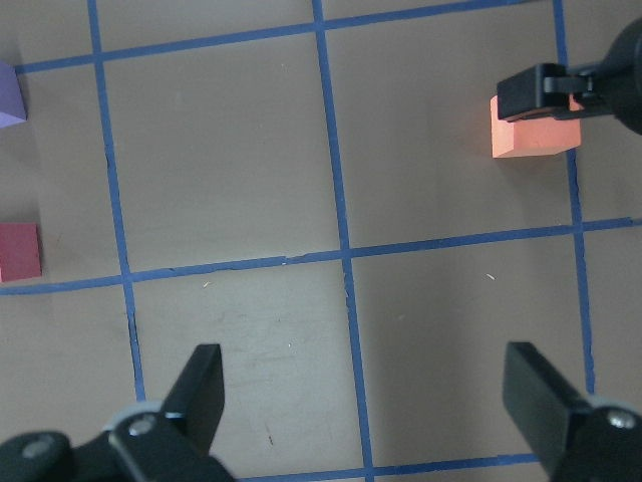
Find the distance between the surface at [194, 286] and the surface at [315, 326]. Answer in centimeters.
roughly 13.9 cm

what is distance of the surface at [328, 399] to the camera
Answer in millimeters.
roughly 507 mm

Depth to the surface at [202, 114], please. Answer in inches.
roughly 19.7 in

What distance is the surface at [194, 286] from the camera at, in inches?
roughly 20.0 in

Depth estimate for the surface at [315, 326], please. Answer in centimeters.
roughly 50.4 cm

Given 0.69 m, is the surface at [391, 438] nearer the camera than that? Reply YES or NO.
YES

